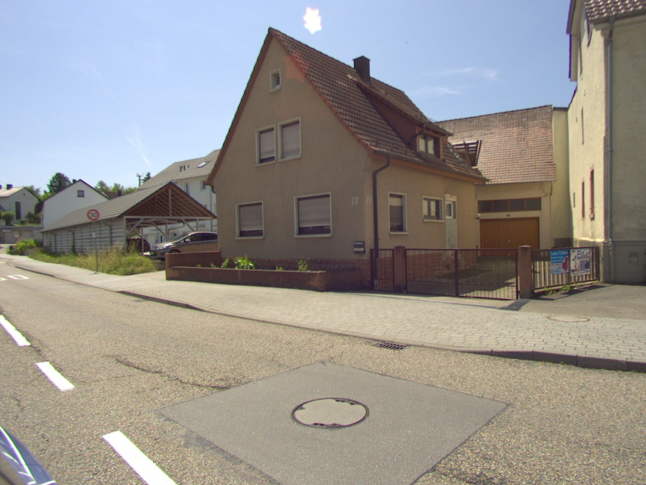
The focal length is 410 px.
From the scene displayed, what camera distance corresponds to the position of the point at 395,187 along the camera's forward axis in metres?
14.2

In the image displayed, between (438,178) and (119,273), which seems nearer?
(438,178)

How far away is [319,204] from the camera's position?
14.4 meters

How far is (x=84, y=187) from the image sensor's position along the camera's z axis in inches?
2324

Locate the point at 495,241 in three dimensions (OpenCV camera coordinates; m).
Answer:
(10.98, -0.05, 25.75)

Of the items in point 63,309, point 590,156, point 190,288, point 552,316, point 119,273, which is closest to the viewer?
point 552,316

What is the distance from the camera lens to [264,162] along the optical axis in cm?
1625

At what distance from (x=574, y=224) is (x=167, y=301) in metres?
21.1

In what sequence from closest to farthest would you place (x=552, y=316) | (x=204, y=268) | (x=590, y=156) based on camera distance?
(x=552, y=316) < (x=590, y=156) < (x=204, y=268)

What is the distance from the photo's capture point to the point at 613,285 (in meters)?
10.8

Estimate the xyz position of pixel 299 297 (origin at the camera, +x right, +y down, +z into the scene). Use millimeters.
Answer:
(-611, 1404, 10805)

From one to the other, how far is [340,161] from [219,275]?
564 cm

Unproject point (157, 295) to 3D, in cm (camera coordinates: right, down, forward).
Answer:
(-480, 150, 1225)

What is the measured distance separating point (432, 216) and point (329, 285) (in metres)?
6.79

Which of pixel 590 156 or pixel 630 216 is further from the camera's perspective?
pixel 590 156

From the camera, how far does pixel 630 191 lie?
36.2ft

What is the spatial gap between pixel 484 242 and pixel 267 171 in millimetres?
16201

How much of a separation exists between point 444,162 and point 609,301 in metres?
9.57

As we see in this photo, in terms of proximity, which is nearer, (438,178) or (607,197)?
(607,197)

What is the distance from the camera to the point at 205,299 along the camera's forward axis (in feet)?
35.5

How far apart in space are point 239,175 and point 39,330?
1037 cm

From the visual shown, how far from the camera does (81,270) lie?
25060 millimetres

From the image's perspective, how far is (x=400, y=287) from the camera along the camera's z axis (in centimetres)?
1214
